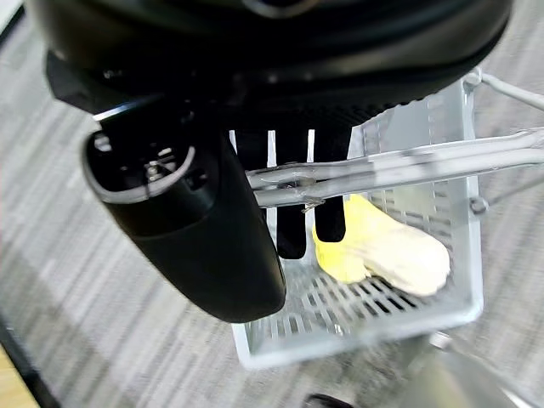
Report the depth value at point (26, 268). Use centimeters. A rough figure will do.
~93 centimeters.
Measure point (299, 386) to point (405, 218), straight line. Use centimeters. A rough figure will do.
~45 centimeters.
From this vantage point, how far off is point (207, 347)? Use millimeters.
~653 millimeters.
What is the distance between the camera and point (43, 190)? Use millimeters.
~1010 millimeters.
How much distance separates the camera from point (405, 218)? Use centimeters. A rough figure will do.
~36 centimeters.
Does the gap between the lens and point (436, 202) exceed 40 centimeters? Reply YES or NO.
NO.
